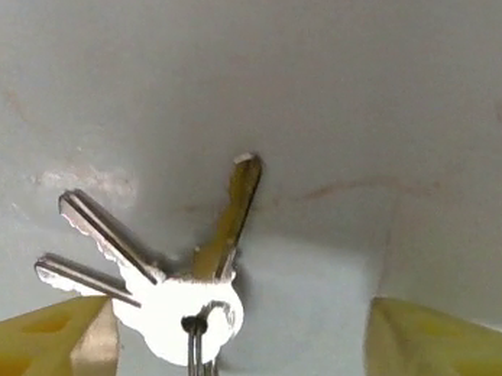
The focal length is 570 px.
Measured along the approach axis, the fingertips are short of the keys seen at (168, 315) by 1.3 centimeters.
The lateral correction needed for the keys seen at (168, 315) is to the left.
